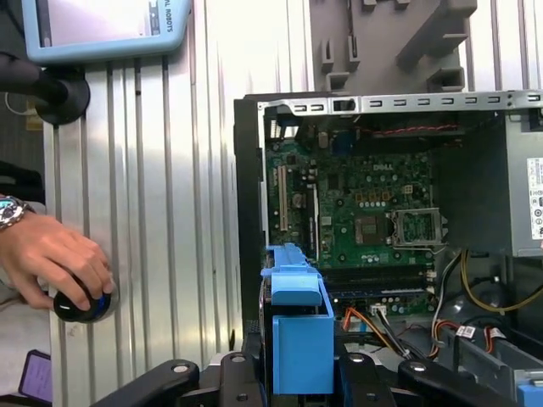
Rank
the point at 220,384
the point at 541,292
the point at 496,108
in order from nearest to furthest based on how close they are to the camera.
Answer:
the point at 220,384 < the point at 496,108 < the point at 541,292

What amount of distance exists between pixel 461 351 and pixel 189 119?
0.46 metres

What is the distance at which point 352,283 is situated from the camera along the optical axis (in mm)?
447

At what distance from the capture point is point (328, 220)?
1.494 ft

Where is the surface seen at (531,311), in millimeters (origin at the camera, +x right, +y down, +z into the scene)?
(329, 131, 417)

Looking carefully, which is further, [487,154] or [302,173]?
[302,173]

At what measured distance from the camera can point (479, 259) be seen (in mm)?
465

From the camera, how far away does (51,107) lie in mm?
469

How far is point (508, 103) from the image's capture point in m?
0.31

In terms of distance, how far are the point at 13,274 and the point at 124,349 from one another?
17.3 cm

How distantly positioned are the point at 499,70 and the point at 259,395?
57.3 cm

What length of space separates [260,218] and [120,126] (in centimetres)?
29.8

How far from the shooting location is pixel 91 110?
479mm

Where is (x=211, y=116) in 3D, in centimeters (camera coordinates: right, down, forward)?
(-8.2, -12.9, 48.0)

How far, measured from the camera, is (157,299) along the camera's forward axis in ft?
1.55

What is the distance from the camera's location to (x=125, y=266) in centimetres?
47.4

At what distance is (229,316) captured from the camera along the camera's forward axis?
472 mm

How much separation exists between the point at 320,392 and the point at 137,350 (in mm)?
432

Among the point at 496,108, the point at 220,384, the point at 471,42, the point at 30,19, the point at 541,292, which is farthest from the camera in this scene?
the point at 471,42

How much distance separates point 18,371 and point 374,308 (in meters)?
0.64

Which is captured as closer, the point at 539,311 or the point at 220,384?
the point at 220,384

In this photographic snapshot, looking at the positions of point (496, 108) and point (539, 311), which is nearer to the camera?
point (496, 108)

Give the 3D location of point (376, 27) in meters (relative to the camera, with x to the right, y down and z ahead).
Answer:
(0.152, -0.255, 0.474)
